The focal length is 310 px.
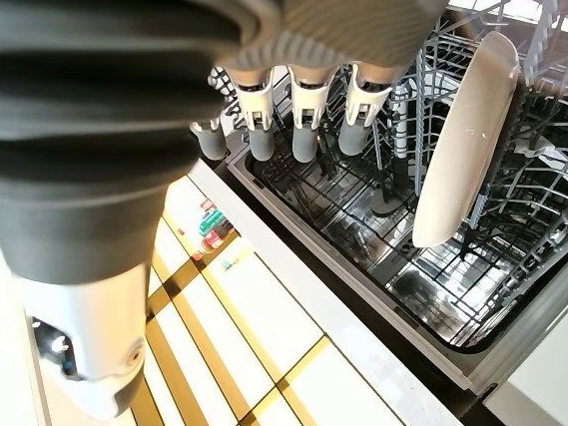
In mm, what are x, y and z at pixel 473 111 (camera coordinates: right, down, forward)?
(133, -71, 239)

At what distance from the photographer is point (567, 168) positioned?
0.330 meters

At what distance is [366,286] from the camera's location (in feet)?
1.491

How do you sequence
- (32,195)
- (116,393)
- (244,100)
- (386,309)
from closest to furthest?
(32,195), (116,393), (244,100), (386,309)

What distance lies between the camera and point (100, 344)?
6.3 cm

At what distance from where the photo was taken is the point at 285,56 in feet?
0.270

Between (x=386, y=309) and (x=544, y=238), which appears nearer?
(x=544, y=238)

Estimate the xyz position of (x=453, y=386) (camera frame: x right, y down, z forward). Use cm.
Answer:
(18.1, 18.6, 33.8)

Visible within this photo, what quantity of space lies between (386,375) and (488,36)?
0.306 metres

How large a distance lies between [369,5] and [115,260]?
0.074 meters

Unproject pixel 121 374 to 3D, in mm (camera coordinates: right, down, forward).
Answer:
(-39, 38, 70)

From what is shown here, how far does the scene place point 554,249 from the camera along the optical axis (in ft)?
0.712

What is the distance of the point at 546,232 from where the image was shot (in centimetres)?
26.9

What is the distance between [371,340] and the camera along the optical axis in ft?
1.138

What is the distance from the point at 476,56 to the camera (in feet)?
0.772

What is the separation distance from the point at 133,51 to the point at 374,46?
6.0 cm

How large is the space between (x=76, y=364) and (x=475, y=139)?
0.272m

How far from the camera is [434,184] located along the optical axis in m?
0.257

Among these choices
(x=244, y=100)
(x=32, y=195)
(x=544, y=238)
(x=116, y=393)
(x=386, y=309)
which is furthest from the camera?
(x=386, y=309)

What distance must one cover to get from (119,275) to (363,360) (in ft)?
1.109

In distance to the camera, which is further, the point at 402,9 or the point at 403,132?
the point at 403,132

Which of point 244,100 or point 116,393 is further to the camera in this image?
point 244,100
